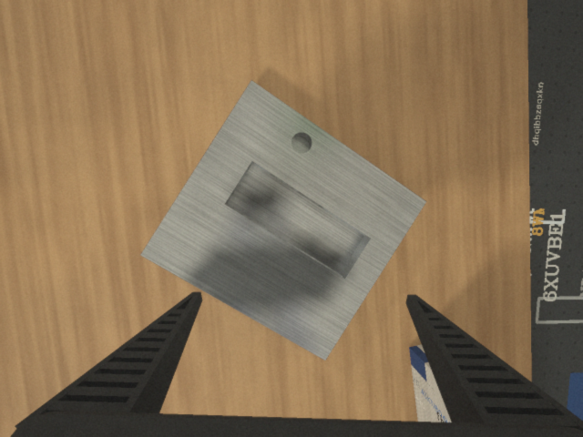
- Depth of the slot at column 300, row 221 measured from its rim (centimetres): 1.1
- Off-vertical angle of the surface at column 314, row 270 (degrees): 90
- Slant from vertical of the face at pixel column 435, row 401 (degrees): 0
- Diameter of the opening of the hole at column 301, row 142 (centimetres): 1.2
